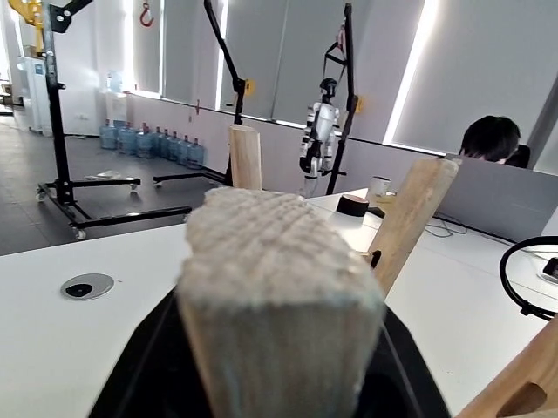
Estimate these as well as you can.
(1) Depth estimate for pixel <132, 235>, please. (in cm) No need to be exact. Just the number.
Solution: 45
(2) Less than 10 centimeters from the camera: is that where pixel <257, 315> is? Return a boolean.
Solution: True
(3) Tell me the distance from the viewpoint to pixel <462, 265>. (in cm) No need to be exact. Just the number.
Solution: 61
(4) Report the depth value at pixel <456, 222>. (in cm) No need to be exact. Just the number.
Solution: 92
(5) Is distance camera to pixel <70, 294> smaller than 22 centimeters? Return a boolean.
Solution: False
